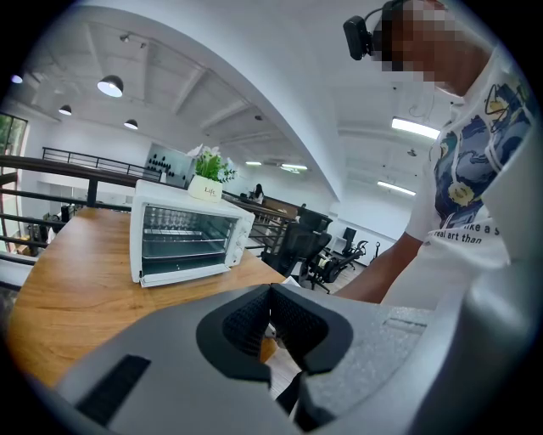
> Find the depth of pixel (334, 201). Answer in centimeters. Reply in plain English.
The distance from the camera to pixel (334, 201) is 518.1 centimeters.
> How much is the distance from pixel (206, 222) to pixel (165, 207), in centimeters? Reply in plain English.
Measured point to point, pixel (206, 222) and pixel (165, 207) are 35.8 centimeters apart.
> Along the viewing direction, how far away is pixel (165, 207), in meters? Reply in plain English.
Pixel (165, 207) has a depth from the camera of 0.266 meters.
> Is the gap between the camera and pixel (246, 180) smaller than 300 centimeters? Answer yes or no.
no
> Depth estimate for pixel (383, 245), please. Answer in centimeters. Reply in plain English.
The depth of pixel (383, 245) is 398.1 centimeters.
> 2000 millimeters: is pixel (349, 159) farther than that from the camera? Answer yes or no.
yes
